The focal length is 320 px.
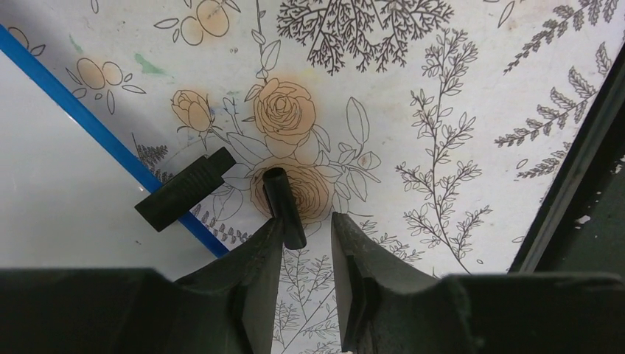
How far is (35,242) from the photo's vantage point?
106mm

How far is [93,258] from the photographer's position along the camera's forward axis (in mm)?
115

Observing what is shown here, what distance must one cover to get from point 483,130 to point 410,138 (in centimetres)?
2.8

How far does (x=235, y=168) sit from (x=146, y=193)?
0.040 metres

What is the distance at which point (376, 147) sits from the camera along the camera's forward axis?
5.29 inches

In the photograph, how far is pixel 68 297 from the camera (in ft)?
0.106

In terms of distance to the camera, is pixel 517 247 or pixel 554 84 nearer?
pixel 554 84

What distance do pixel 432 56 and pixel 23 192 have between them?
14.7 cm

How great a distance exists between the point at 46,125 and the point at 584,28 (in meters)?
0.182

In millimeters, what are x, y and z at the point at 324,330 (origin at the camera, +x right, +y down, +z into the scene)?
(7, 101, 211)

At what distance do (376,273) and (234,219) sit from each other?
0.107m

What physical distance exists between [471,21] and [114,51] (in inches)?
5.26

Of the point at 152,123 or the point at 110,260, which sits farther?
the point at 152,123

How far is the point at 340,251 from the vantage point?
10.5 centimetres

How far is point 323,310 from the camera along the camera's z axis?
0.200 m

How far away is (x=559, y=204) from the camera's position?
13.9 cm

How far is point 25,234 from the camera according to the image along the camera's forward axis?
0.105m

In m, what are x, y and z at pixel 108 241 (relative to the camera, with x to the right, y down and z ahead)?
(-0.077, 0.023, 0.117)

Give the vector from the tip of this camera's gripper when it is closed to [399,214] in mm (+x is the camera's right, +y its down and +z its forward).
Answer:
(43, -2, 3)

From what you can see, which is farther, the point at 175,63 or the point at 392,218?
the point at 392,218

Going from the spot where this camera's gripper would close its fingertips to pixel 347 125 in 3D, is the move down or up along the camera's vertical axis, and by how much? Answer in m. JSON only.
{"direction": "up", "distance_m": 0.041}

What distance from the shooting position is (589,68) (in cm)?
10.8

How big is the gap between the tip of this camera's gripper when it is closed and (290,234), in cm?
1.2

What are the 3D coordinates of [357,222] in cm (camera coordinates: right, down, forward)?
(2.2, 2.1, 15.7)

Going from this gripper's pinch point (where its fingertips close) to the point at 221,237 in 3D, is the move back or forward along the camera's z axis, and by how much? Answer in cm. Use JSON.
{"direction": "forward", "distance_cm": 2.5}
